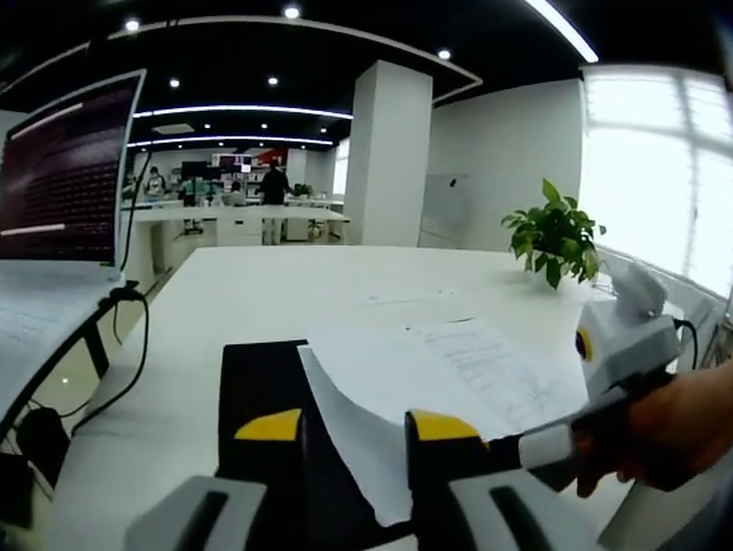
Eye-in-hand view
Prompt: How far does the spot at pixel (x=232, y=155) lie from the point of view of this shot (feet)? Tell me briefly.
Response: Close to 14.3 ft.

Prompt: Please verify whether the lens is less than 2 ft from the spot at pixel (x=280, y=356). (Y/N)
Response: Y.

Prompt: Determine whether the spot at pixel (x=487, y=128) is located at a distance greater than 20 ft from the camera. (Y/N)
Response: N.

